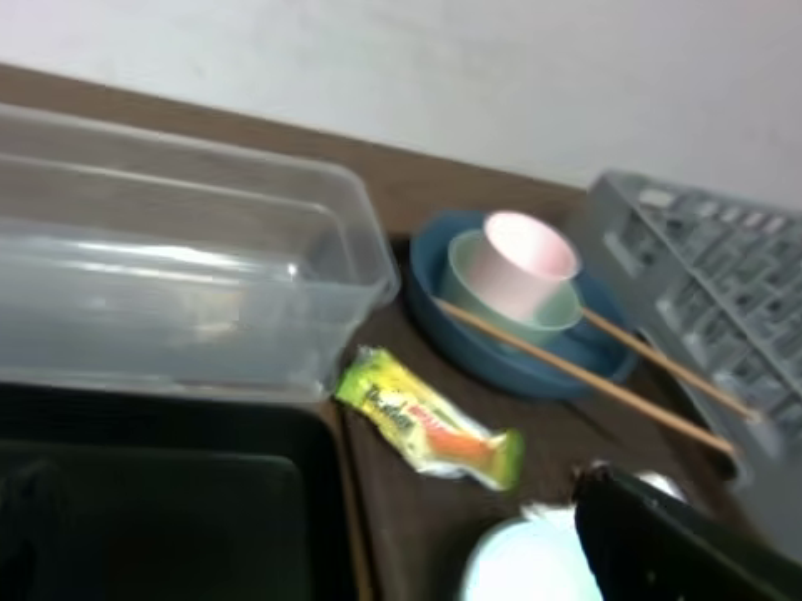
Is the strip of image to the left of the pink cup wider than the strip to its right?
Yes

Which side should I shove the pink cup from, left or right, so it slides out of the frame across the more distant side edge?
Right

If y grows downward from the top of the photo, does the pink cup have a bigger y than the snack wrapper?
No

